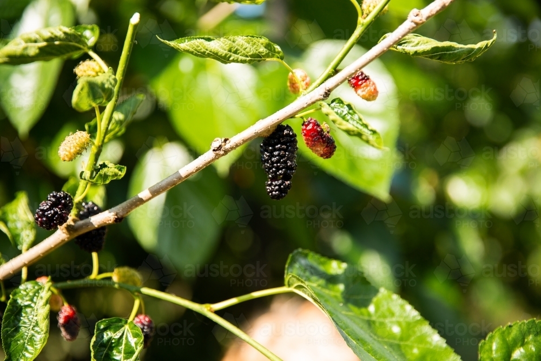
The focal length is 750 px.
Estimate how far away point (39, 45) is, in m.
0.256
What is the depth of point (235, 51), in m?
0.256
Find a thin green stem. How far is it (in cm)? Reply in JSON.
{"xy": [110, 105], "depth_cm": 26.4}
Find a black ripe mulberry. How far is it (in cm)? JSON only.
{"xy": [279, 160], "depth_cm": 26.7}
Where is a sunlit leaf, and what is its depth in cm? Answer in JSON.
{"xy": [229, 48], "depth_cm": 25.5}
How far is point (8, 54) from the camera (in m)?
0.253
